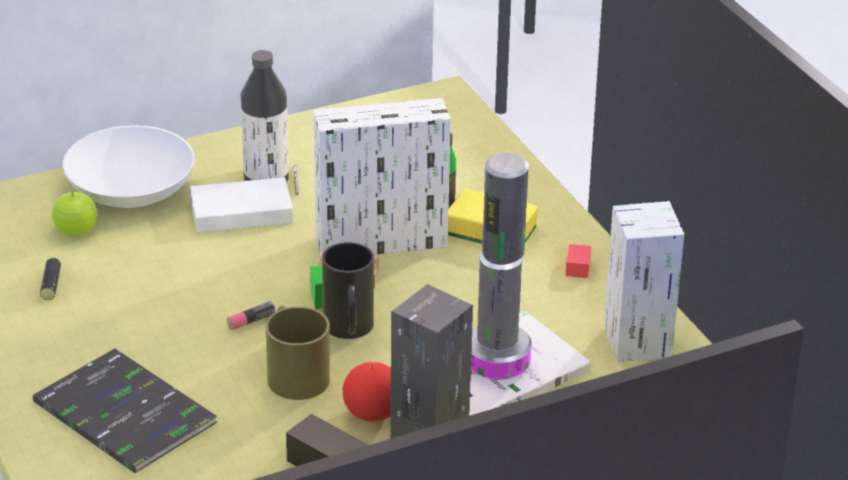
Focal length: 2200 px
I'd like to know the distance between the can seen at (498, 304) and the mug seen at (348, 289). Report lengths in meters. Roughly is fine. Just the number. 0.2
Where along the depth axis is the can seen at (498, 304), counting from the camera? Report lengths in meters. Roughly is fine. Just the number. 2.7
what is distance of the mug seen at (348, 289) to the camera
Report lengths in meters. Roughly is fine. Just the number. 2.8
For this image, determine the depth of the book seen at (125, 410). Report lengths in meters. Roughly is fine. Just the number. 2.7
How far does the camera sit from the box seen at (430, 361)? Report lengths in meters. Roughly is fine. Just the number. 2.6
